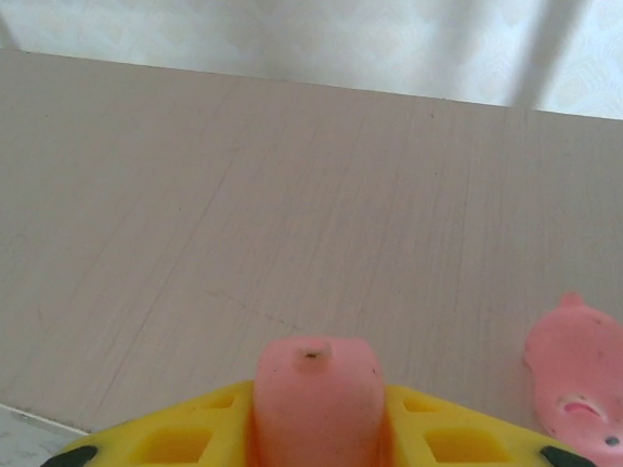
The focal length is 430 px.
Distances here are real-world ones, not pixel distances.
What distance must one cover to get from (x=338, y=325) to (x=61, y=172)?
0.534ft

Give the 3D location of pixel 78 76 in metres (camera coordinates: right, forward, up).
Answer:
(-0.146, 0.268, 0.098)

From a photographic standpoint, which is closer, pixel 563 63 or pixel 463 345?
pixel 463 345

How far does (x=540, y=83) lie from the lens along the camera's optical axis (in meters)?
0.354

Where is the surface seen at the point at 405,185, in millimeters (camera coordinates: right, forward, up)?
(43, 194, 22)

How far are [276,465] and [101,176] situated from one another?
0.602 ft

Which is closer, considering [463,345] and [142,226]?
[463,345]

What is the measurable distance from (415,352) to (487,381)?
0.025 metres

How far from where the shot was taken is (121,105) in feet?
0.810

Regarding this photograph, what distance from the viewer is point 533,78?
0.351 metres

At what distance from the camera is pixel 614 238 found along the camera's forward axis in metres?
0.168

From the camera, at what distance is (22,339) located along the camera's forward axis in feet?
0.534

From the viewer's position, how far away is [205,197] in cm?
19.9

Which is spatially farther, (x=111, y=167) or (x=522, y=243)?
(x=111, y=167)

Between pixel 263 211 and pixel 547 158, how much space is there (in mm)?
134

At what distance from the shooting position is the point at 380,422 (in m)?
0.078

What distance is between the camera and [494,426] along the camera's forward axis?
0.226 feet

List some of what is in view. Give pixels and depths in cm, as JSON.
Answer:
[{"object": "pink pig toy", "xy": [318, 360], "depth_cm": 7.7}, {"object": "top board", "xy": [242, 192], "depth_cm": 19.9}]
